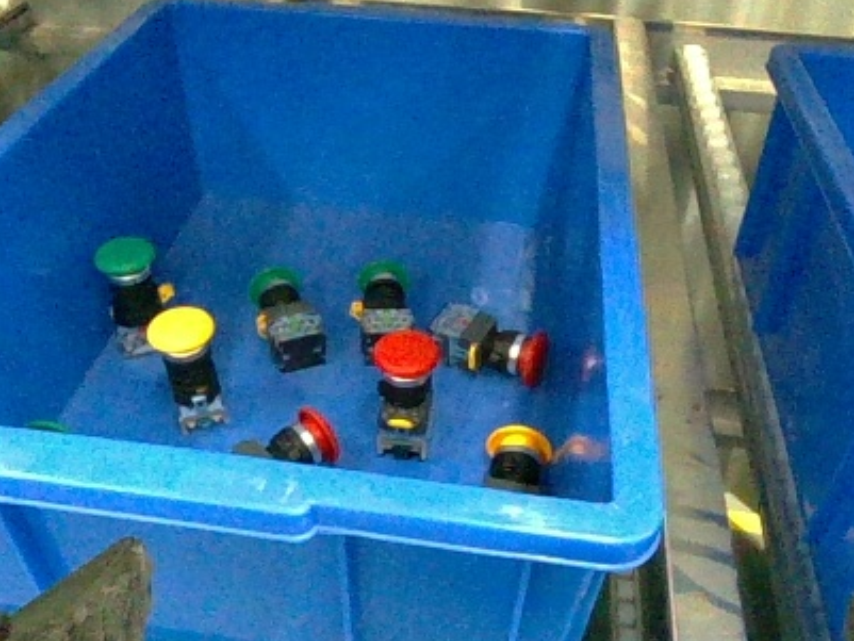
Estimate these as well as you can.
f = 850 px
quick check: the yellow button seen at 182,335 left or right of the tool tip
Left.
What distance is the red button seen at 403,360 from the robot's fingertips in mm? Roughly is fine.
About 410 millimeters.
The gripper tips — how far from the source crate seen at 316,505 in mm? Roughly is fine.
About 187 millimeters.
